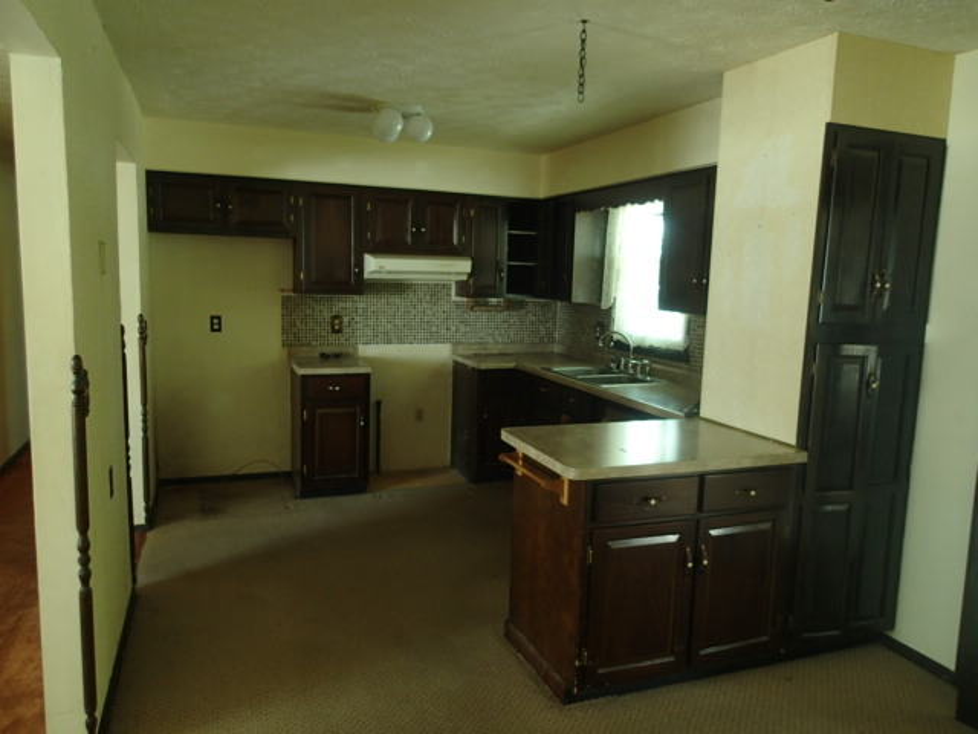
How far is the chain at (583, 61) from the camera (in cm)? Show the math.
Edge pixels: (584, 19), (580, 103)
True size: about 30.7 cm
Size in the image = sqrt((584 - 580)^2 + (103 - 19)^2) = 84 px
Focal length: about 710 px
Depth = focal length * true size / size in the image = 710 * 30.7 / 84 = 259.5 cm
